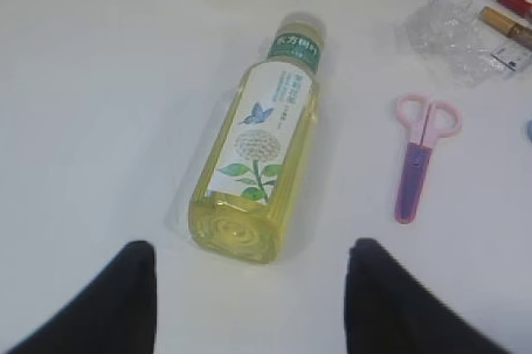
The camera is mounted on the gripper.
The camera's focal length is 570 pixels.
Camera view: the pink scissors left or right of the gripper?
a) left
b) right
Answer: b) right
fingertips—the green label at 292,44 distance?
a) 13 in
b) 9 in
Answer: a) 13 in
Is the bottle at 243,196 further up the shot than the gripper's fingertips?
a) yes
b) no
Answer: a) yes
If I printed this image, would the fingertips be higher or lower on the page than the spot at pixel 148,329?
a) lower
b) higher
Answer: b) higher
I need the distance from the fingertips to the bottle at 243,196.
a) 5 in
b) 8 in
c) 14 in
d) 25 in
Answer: b) 8 in
